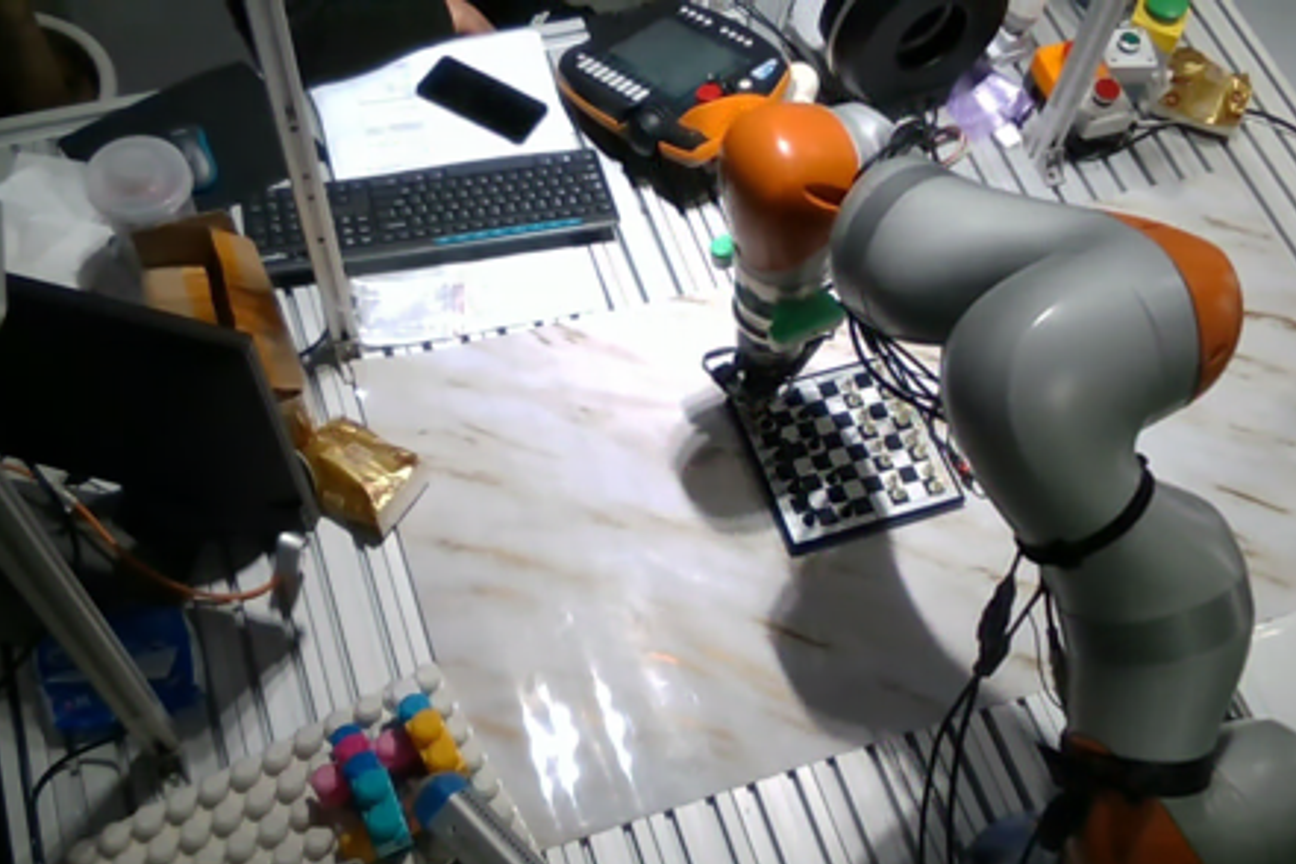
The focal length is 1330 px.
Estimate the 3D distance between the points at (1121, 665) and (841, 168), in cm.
49.0
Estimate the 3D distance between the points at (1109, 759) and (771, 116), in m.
0.594
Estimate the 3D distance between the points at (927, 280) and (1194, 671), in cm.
33.7
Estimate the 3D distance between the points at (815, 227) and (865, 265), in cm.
16.9
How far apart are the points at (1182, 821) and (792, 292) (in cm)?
60.4
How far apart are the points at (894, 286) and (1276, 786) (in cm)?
46.2
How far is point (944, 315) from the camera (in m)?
0.997
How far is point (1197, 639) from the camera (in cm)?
90.8
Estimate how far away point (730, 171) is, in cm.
115.9
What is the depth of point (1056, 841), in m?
0.993
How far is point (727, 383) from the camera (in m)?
1.428
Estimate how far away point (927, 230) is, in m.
0.982
